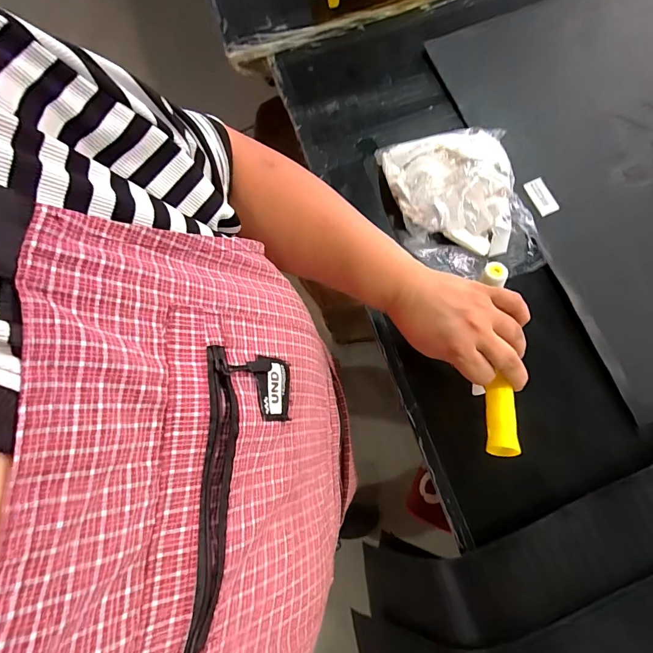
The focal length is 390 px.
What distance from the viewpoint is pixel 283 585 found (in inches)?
9.23

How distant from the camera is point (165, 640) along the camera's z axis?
0.587 ft

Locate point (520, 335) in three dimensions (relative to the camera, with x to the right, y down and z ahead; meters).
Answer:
(0.173, 0.008, 0.337)

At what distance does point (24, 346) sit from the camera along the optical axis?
0.514 feet

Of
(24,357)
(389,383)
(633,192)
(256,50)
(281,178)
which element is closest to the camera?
(24,357)

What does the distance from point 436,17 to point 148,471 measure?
673mm

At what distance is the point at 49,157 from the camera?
0.585 ft

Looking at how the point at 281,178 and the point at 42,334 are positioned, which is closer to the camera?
the point at 42,334

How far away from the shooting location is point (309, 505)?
27.2 centimetres

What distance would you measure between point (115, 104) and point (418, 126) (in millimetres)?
416

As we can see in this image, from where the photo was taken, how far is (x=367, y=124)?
1.751 feet

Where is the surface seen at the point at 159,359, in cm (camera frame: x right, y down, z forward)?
(-7.7, 1.5, 19.5)

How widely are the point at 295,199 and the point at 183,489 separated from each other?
0.246m

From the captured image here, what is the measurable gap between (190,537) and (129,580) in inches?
1.01

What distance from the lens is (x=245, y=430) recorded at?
0.215 m

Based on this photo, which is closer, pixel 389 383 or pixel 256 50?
pixel 256 50

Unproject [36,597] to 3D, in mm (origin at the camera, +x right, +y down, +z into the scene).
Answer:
(-97, 91, 151)

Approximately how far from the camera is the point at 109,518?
0.170 meters

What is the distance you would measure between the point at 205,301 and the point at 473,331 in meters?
0.215

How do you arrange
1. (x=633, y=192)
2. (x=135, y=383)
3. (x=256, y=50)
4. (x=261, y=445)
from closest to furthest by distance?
(x=135, y=383)
(x=261, y=445)
(x=633, y=192)
(x=256, y=50)

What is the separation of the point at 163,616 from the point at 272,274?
0.618 feet

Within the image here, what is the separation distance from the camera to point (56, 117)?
0.194 metres

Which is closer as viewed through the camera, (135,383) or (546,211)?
(135,383)
